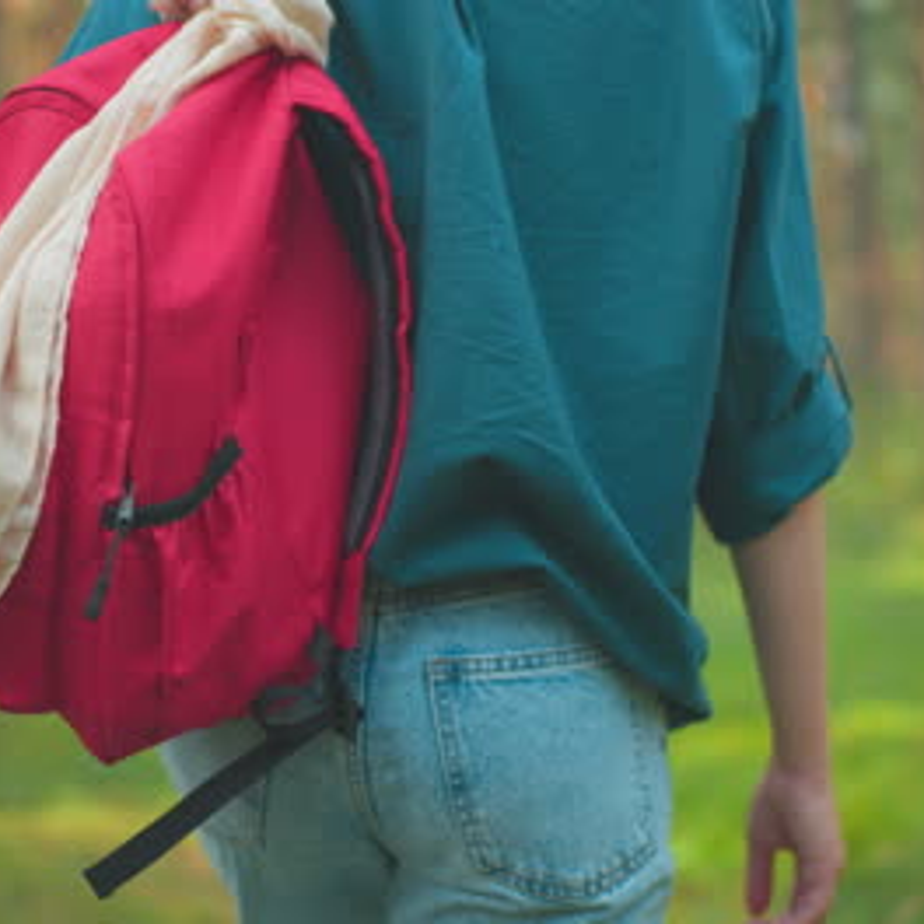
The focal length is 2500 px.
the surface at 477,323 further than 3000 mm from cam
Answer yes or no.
no
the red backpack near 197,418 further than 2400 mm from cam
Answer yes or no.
no
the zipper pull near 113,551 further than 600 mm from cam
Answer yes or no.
yes
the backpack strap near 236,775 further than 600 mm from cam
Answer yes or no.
yes
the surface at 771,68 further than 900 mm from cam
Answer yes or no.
yes
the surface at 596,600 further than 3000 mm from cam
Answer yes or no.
no
